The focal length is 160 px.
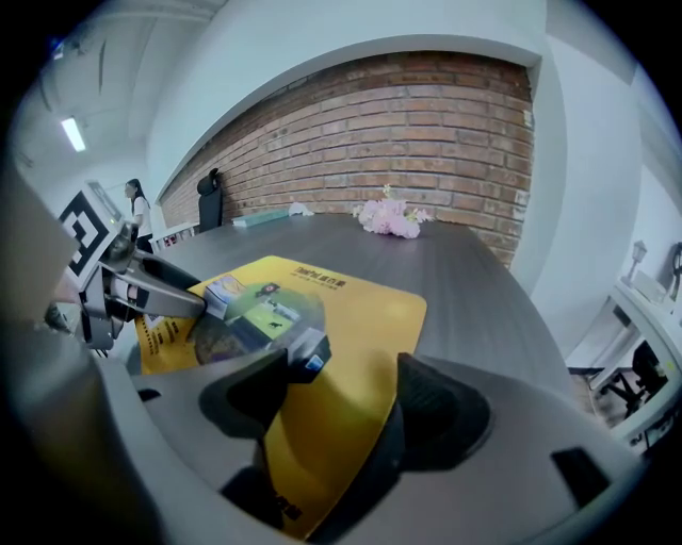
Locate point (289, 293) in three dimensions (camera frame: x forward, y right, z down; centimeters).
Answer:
(19.1, -6.6, 2.5)

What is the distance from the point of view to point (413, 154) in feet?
1.574

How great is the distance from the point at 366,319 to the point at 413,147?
2.088 ft

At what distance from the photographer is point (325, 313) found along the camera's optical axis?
0.159m

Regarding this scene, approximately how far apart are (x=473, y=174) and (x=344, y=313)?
652 mm

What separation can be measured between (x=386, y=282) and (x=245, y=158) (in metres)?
1.146

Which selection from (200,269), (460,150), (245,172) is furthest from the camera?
(245,172)

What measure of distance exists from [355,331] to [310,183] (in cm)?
76.1

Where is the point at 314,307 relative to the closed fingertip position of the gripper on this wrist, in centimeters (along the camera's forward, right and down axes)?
(6.1, -2.3, -1.7)

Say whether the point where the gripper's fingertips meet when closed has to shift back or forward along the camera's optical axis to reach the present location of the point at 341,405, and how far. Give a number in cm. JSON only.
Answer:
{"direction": "back", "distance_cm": 2.2}

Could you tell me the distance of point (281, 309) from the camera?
0.166m

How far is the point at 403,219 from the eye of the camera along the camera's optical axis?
0.346 meters

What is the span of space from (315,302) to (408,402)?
0.425 feet

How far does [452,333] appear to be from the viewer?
126mm

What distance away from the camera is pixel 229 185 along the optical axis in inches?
37.46

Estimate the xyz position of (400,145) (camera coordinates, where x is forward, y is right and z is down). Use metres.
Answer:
(0.482, 0.210, -0.472)

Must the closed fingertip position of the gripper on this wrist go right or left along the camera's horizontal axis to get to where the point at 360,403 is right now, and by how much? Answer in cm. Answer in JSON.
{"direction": "right", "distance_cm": 1.8}

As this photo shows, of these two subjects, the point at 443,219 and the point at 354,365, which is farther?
the point at 443,219

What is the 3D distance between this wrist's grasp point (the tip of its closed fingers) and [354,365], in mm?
22

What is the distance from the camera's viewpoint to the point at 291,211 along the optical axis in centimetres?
77.7

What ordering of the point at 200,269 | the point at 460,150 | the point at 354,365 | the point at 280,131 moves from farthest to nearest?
1. the point at 280,131
2. the point at 460,150
3. the point at 200,269
4. the point at 354,365

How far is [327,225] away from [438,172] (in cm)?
44.5

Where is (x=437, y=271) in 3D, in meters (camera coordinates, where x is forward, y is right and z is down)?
(0.225, 0.144, -0.002)

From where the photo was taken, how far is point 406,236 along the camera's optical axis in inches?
14.17

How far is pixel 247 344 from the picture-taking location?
0.408 feet

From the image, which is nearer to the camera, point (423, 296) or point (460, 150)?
point (423, 296)

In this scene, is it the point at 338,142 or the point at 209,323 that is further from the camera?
the point at 338,142
